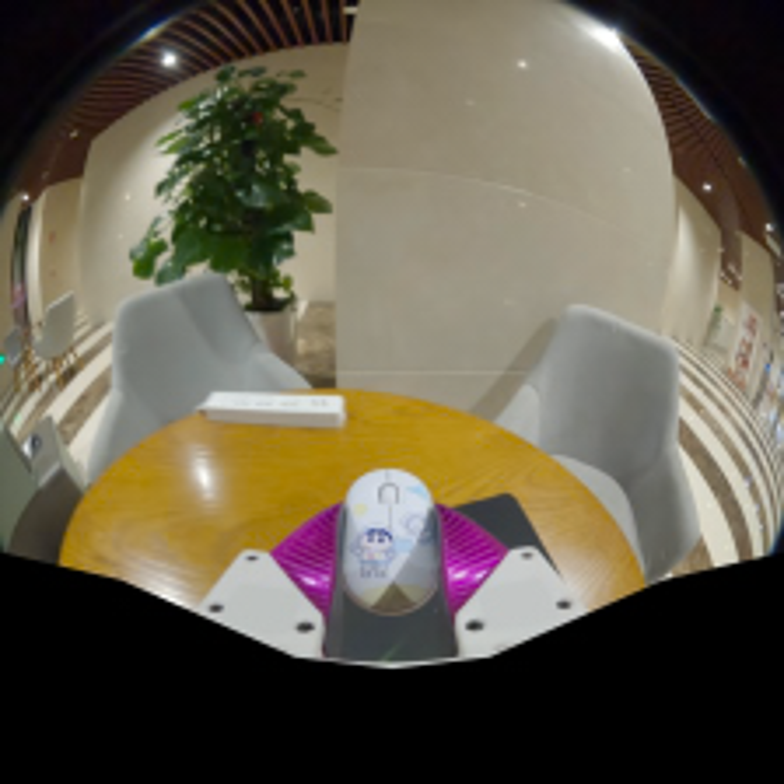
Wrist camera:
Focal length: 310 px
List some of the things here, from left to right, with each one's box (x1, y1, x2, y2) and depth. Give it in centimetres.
gray chair: [88, 273, 308, 483], 85.7 cm
white power strip: [200, 392, 346, 427], 44.4 cm
black mouse pad: [455, 494, 556, 567], 33.3 cm
gray chair: [497, 304, 700, 584], 80.3 cm

